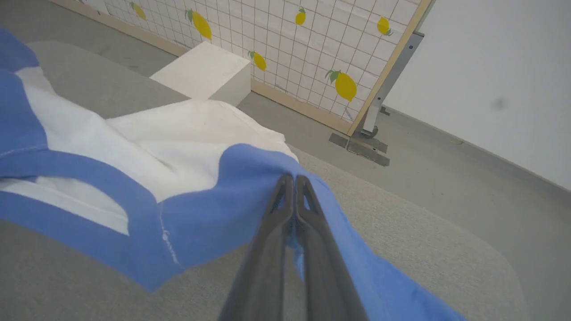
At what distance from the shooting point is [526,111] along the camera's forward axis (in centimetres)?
70.4

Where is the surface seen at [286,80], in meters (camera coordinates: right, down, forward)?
(0.005, -0.304, 0.838)

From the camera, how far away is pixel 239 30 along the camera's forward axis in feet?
2.539

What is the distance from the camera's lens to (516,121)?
2.430 feet

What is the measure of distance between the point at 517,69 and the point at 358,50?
1.638 ft

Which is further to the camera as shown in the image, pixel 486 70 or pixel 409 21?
pixel 486 70

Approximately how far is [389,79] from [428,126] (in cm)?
32.6

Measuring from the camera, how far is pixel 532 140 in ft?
2.478

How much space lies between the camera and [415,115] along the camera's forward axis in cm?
89.9

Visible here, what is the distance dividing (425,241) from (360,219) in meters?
0.104

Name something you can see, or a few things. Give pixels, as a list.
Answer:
- garment (213, 210)

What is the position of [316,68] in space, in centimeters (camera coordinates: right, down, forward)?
(10.6, -31.2, 74.7)

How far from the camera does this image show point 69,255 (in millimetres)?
228

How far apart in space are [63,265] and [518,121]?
1201 mm

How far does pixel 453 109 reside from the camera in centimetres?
81.3

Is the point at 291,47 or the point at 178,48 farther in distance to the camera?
the point at 178,48

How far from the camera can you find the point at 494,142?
828mm
